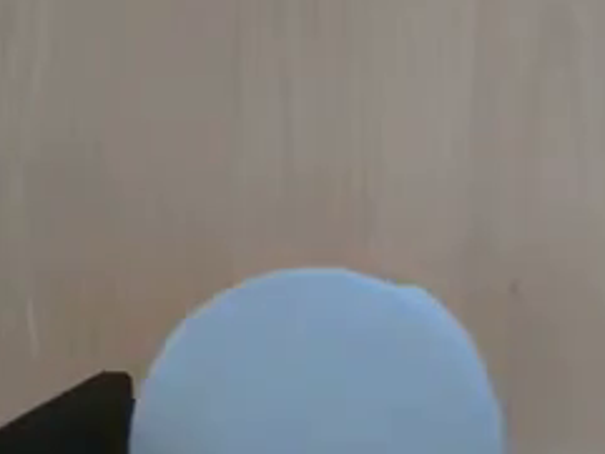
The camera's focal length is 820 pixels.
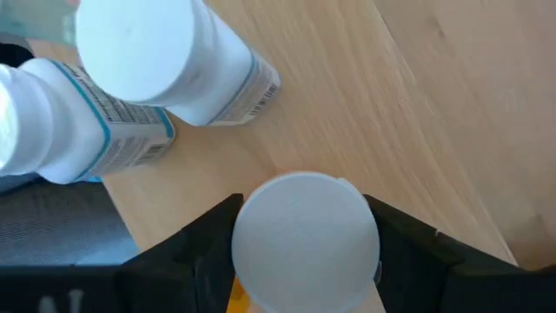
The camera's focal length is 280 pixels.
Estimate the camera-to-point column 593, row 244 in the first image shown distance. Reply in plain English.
Point column 593, row 244 in the first image shown sits about 0.160 m away.
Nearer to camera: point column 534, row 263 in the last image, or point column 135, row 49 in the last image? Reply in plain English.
Point column 135, row 49 in the last image is nearer.
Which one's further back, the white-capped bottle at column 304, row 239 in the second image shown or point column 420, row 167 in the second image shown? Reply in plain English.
It's point column 420, row 167 in the second image shown.
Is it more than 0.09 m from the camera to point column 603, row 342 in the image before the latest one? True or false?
true
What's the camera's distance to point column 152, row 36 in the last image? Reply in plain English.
It's 0.077 m away.
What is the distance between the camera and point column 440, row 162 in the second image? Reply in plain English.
Estimated at 0.143 m.
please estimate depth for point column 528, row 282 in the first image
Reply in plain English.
0.159 m or so.
